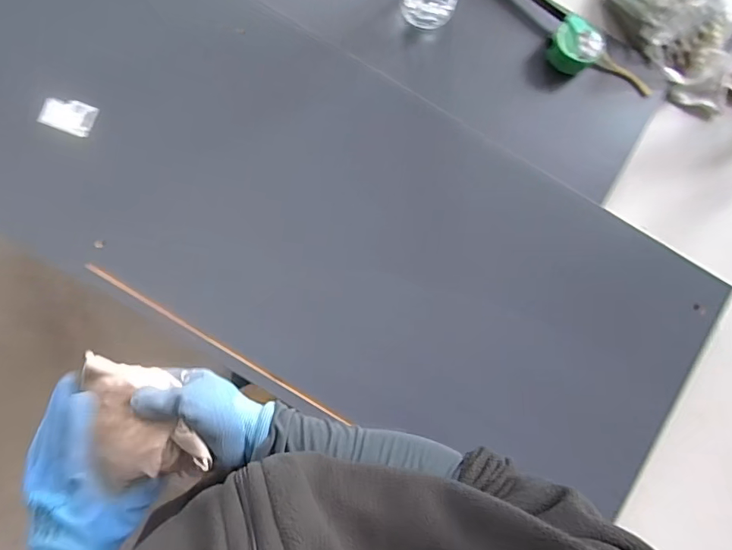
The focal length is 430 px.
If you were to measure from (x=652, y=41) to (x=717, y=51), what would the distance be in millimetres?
111

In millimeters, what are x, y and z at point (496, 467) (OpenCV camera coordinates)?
(103, 154, 356)

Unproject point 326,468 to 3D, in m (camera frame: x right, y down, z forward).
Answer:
(-0.027, 0.129, 0.292)

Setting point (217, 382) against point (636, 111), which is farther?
point (636, 111)

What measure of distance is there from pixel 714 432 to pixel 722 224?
43.6 centimetres

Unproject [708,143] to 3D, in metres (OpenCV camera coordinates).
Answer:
(0.501, -0.193, 0.647)

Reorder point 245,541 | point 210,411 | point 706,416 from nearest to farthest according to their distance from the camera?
point 245,541 → point 210,411 → point 706,416

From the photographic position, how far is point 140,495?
413 mm

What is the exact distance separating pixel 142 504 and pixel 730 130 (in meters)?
0.872

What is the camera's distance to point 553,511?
292 mm

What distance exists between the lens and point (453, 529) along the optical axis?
0.750 feet

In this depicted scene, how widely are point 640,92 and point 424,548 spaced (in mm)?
672

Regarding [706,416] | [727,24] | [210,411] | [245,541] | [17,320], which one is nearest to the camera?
[245,541]

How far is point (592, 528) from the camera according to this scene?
277 millimetres

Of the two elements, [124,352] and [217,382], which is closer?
[217,382]

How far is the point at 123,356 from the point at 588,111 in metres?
1.530

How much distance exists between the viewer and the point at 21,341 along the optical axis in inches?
51.65

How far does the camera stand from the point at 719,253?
0.984 m

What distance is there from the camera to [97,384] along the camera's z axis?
38.9 cm

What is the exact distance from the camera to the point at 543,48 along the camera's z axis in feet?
1.962

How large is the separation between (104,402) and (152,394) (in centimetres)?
5.5

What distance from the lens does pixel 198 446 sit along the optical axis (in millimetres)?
371

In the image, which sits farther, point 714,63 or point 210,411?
point 714,63
